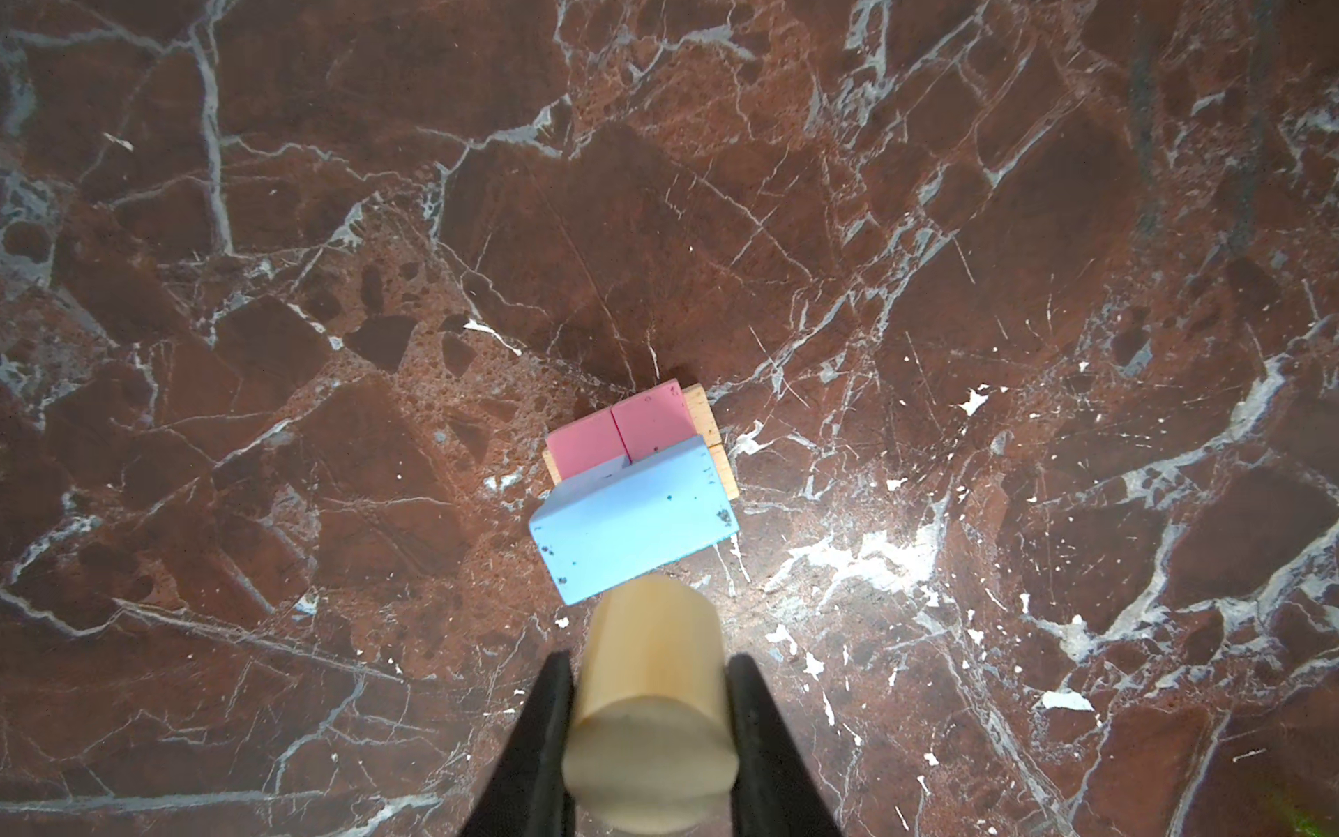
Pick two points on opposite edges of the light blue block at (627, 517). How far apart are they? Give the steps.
Physical span ≈ 6.0 cm
Opposite edges: (541, 553), (719, 479)
Apparent span = √((719 - 541)² + (553 - 479)²) = 193 px
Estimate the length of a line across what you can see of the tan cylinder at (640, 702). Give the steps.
Physical span ≈ 2.6 cm
Opposite edges: (577, 691), (728, 719)
Apparent span = √((728 - 577)² + (719 - 691)²) = 154 px
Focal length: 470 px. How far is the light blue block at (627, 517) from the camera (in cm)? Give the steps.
Depth = focal length × physical span / apparent span = 470 × 6.0 / 193 = 14.6 cm
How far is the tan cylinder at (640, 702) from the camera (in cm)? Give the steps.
Depth = focal length × physical span / apparent span = 470 × 2.6 / 154 = 7.9 cm
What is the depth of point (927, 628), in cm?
23.4
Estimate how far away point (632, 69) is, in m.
0.194
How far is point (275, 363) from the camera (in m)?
0.210
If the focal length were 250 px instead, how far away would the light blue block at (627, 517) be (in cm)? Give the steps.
Depth = focal length × physical span / apparent span = 250 × 6.0 / 193 = 7.8 cm
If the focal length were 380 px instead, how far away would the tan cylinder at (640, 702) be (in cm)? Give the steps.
Depth = focal length × physical span / apparent span = 380 × 2.6 / 154 = 6.4 cm
